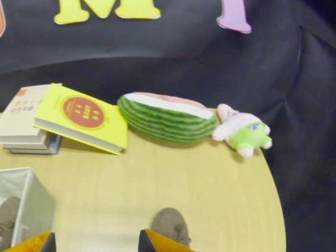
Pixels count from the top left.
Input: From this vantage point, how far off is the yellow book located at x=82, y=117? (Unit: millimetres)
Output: 497 mm or so.
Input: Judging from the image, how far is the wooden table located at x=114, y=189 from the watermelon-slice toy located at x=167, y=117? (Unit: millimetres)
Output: About 255 mm.
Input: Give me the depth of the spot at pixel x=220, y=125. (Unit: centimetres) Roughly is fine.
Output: The depth is 64 cm.
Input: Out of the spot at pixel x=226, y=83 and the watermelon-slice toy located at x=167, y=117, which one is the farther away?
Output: The spot at pixel x=226, y=83.
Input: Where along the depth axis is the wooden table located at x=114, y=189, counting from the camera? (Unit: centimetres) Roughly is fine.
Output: Roughly 45 cm from the viewpoint.
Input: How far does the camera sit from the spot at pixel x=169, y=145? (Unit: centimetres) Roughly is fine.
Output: It's about 62 cm away.
